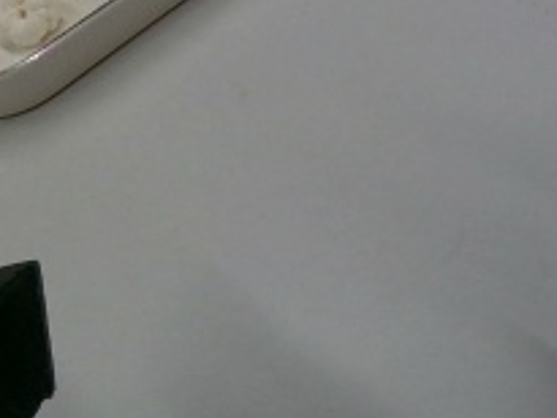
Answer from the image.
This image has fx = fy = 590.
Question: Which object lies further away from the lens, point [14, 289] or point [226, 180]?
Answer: point [226, 180]

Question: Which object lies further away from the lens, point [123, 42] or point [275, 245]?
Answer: point [123, 42]

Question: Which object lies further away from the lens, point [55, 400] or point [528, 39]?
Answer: point [528, 39]

